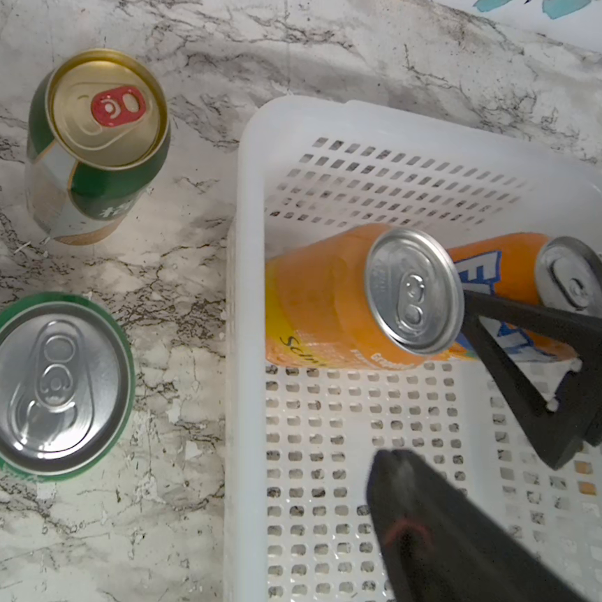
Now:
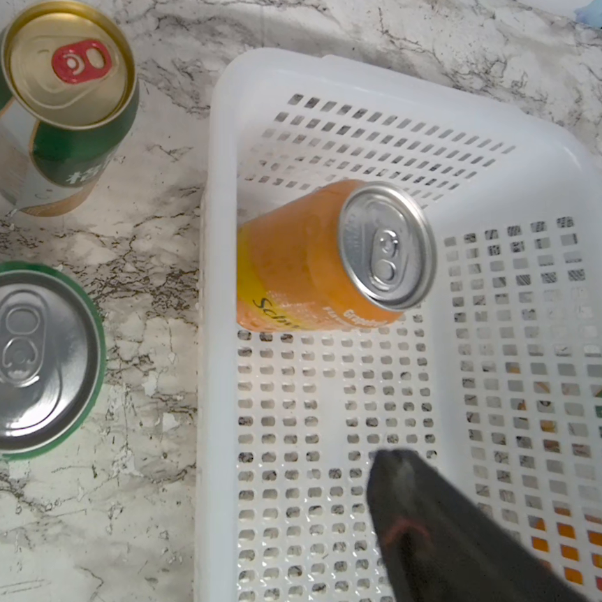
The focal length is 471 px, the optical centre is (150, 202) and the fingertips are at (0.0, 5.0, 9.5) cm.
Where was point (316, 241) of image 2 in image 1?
[343, 285]
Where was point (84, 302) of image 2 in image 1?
[116, 333]
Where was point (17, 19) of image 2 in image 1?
[60, 66]
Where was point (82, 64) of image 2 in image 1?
[119, 109]
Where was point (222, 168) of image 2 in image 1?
[250, 209]
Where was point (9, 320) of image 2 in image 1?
[47, 349]
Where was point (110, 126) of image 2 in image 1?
[143, 167]
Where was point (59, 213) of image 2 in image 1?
[90, 242]
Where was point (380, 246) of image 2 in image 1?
[407, 290]
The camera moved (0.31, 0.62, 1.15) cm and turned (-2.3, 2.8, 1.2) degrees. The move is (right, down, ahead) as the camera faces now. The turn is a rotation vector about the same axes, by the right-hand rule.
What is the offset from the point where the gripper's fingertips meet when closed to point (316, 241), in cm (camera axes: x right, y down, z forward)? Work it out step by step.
Same point in image 1: (343, 285)
Lens distortion: small, but non-square pixels can throw off triangulation
Depth by eye ≈ 20.6 cm
Right of the camera = (x - centre x) · depth / focal length = (316 - 150) · 20.6 / 471 = 7.3 cm
Down from the camera = (y - centre y) · depth / focal length = (241 - 202) · 20.6 / 471 = 1.7 cm
Offset = (right, down, depth) - fingertips = (7.3, 1.7, 20.6) - (0.0, 5.0, 9.5) = (7.3, -3.3, 11.1) cm
Between the fingers? no
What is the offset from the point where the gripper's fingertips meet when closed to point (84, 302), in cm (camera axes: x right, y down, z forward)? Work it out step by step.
Same point in image 1: (116, 333)
Lens distortion: small
With the camera's turn undone = (116, 333) rotated by (2.3, -2.8, -1.2) degrees = (96, 314)
Shift in x = 96 - 84 = 12 px
Pixels from centre = 96 - 150 = -54 px
Depth = (focal length · move right - pixels from centre · move ahead) / shift = (471 · 0.31 - (-54) · 1.15) / 12 = (146.01 - (-62.1)) / 12 = 208.11 / 12 = 17.3 cm
Right of the camera ≈ -2.4 cm
Down from the camera ≈ 3.4 cm
Offset = (right, down, depth) - fingertips = (-2.4, 3.4, 17.3) - (0.0, 5.0, 9.5) = (-2.4, -1.6, 7.8) cm
Between the fingers? no
